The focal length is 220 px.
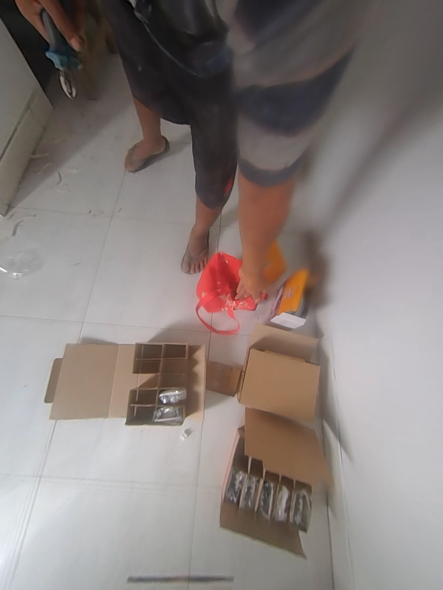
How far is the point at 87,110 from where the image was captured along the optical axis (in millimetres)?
1184

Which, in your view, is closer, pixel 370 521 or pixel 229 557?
pixel 370 521

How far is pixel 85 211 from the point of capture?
0.978m

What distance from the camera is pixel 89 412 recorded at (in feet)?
2.421

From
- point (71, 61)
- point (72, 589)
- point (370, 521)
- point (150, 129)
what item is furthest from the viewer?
point (150, 129)

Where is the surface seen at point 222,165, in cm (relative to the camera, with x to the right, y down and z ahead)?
(0.2, -29.9, 49.9)

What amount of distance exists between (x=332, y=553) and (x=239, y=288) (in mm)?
846

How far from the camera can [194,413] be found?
728mm

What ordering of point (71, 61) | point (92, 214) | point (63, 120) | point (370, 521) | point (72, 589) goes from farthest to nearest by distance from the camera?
point (63, 120), point (92, 214), point (72, 589), point (370, 521), point (71, 61)

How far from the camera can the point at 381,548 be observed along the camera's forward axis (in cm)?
50.1

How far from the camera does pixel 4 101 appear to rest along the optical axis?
36.08 inches

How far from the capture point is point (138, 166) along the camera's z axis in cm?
103.0

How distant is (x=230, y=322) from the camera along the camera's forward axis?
877mm

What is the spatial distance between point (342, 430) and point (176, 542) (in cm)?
60.8

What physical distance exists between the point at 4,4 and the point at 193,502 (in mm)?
1953

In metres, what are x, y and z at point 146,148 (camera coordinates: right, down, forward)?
(-0.328, -0.640, 0.946)

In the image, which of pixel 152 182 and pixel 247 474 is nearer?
pixel 247 474

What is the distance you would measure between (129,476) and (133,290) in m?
0.637

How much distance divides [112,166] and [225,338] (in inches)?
39.33

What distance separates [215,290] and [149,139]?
28.18 inches

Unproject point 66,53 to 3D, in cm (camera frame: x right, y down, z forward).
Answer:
(-25.3, -39.6, 35.4)

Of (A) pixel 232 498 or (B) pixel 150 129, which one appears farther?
(B) pixel 150 129

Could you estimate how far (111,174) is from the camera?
1.048m
